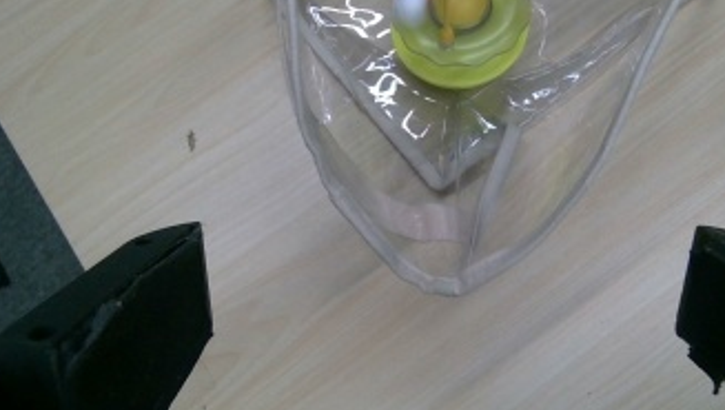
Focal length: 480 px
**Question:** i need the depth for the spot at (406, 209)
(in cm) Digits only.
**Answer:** 25.9

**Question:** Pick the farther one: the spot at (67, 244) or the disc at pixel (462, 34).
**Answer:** spot at (67, 244)

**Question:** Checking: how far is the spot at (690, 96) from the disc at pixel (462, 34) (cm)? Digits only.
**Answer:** 17.0

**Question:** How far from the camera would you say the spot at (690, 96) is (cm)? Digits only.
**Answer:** 31.6

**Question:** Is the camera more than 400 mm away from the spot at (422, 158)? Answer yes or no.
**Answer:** No.

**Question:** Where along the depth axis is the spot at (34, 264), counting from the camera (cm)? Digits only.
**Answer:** 104.8

